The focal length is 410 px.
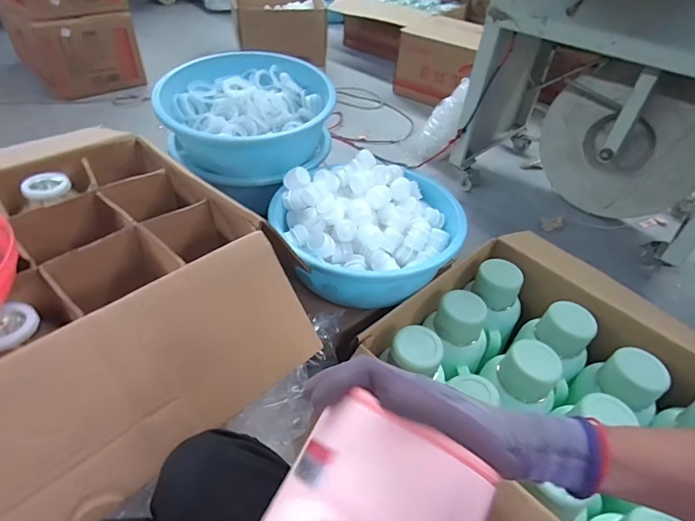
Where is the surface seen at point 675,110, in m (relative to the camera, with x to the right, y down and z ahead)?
(0.861, -0.395, 1.072)

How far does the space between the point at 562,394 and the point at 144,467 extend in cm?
68.2

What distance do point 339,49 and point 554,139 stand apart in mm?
1560

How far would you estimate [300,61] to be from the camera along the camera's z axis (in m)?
0.899

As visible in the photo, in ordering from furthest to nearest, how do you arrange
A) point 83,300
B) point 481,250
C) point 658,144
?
point 658,144, point 481,250, point 83,300

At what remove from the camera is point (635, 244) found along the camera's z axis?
1277 millimetres

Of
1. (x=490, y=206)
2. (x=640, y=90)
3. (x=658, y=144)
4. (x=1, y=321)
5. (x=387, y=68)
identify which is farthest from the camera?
(x=387, y=68)

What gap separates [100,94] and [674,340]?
2.287 m

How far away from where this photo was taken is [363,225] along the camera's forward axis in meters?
0.762

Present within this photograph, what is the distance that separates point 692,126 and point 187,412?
4.487 ft

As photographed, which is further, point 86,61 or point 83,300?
point 86,61

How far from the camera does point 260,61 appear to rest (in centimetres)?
92.7

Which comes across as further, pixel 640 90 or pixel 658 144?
pixel 658 144

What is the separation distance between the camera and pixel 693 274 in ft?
4.259

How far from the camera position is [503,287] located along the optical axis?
777 millimetres

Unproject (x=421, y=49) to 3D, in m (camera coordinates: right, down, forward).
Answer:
(0.335, -0.962, 1.860)

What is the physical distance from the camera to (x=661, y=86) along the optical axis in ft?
3.385

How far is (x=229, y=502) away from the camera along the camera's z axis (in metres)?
0.352

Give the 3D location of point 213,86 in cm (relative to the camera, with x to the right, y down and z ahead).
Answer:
(-30.1, -39.1, 91.5)

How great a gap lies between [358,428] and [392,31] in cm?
241.8

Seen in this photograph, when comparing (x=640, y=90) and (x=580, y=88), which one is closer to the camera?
(x=640, y=90)

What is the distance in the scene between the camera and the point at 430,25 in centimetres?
206.2

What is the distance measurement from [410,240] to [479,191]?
90.4 centimetres
